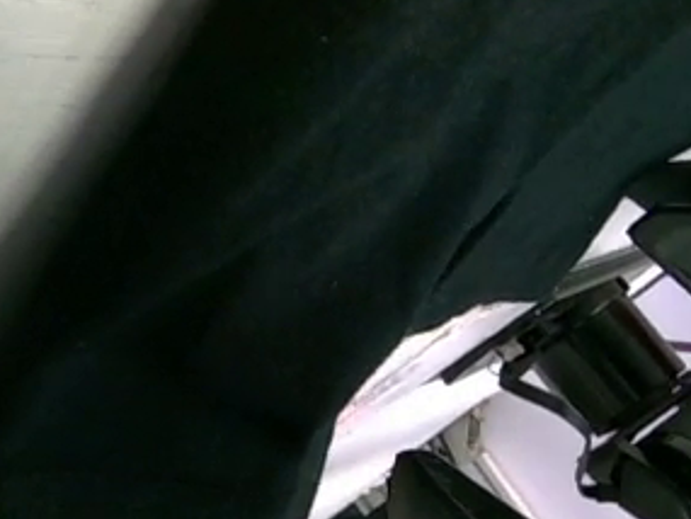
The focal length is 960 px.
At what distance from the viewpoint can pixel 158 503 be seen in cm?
15.1

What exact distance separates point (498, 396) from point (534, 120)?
0.731 metres

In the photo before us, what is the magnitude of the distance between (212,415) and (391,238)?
0.039m

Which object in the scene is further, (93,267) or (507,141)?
(507,141)

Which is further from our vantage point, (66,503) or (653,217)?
(653,217)

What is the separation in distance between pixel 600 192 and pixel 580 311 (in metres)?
0.227

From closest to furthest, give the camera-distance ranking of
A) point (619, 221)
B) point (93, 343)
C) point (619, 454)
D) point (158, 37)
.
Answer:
point (158, 37), point (93, 343), point (619, 221), point (619, 454)

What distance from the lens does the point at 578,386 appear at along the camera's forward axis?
50.9 centimetres

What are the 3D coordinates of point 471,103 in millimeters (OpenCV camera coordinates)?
(17, -21, 138)

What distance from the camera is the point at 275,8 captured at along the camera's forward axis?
0.092 meters

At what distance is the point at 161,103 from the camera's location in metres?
0.100

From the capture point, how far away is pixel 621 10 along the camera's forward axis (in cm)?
15.3

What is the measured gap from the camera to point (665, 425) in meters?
0.484

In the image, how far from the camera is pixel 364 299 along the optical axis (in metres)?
0.156

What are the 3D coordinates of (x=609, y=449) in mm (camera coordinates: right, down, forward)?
(132, 97, 495)

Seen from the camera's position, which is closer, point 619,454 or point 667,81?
point 667,81

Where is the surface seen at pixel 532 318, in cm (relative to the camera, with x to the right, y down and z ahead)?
(9.2, 3.1, 49.3)

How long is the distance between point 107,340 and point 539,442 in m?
0.771

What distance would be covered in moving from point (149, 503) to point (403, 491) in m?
0.047

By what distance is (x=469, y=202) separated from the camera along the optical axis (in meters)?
0.162

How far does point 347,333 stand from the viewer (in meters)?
0.158

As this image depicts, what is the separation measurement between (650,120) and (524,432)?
630mm

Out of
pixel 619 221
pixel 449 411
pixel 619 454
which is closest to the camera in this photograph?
pixel 619 221
